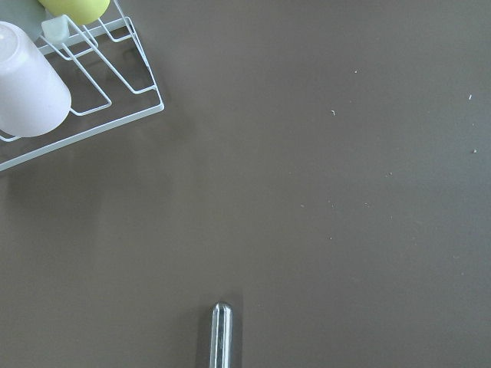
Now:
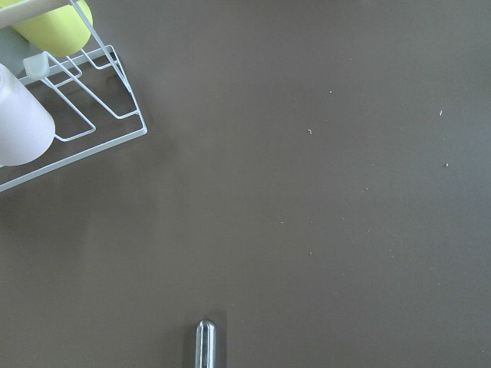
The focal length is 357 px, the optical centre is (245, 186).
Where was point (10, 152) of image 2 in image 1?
[23, 122]
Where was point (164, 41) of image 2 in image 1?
[183, 15]
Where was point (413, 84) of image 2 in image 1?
[443, 66]
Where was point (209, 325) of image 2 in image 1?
[226, 308]
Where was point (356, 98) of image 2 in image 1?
[382, 79]
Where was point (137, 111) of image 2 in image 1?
[154, 86]
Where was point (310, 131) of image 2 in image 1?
[333, 112]
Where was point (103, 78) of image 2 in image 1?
[119, 51]
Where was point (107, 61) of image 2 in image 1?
[126, 33]
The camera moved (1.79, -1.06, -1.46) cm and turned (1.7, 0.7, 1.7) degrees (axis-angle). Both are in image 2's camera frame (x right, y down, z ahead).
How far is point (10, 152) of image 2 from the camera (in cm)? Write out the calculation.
Same point in image 1: (23, 122)
Lens distortion: small
Corrected for the turn = (23, 122) rotated by (-1.7, -0.7, -1.7) degrees = (16, 139)
Parallax in y = 139 - 152 = -13 px
Pixels from centre = 139 - 186 = -47 px
Depth = (focal length × move down - pixels from centre × move ahead) / parallax = (357 × (-1.06) - (-47) × (-1.46)) / (-13) = (-378.42 - 68.62) / (-13) = -447.04 / (-13) = 34.4 cm
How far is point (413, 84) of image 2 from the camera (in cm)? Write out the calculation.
Same point in image 1: (443, 66)
Lens distortion: small
Corrected for the turn = (443, 66) rotated by (-1.7, -0.7, -1.7) degrees = (432, 73)
Parallax in x = 432 - 413 = 19 px
Pixels from centre = 432 - 245 = 187 px
Depth = (focal length × move right - pixels from centre × move ahead) / parallax = (357 × 1.79 - 187 × (-1.46)) / 19 = (639.03 - (-273.02)) / 19 = 912.05 / 19 = 48.0 cm
